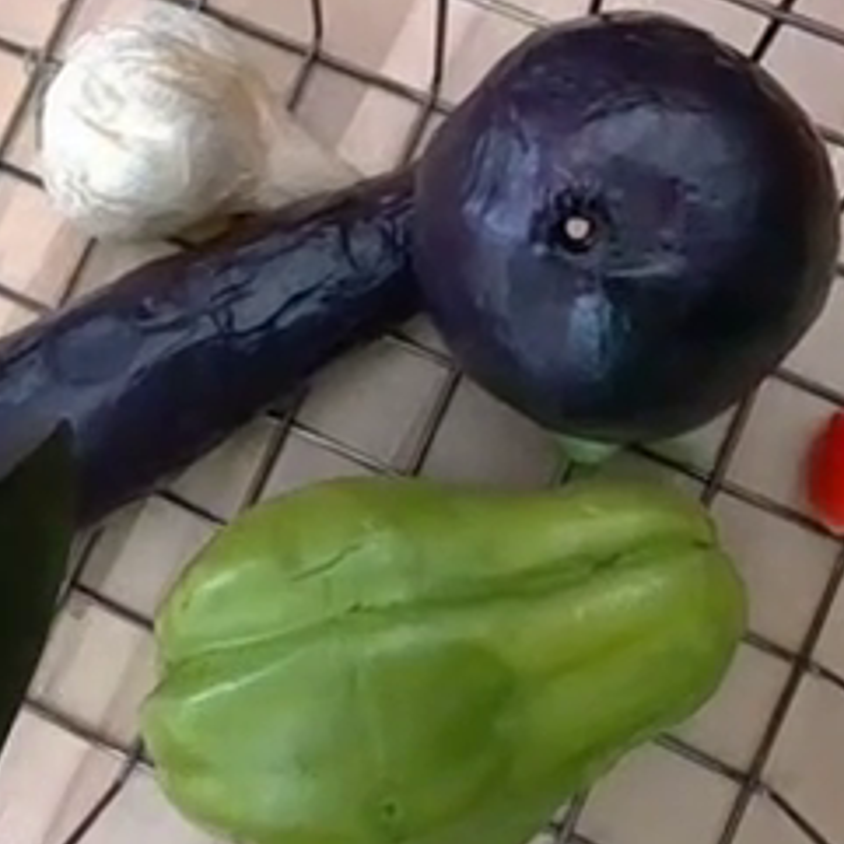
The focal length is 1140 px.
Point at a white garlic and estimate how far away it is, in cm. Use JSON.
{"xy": [148, 120], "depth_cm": 21.0}
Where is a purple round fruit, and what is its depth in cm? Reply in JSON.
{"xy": [621, 229], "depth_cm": 16.6}
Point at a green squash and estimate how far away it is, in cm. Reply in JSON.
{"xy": [432, 660], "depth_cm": 17.8}
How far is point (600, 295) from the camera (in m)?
0.17
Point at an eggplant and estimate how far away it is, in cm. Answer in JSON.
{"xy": [134, 362], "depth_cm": 20.7}
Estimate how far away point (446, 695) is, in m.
0.18
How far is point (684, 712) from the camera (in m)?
0.19
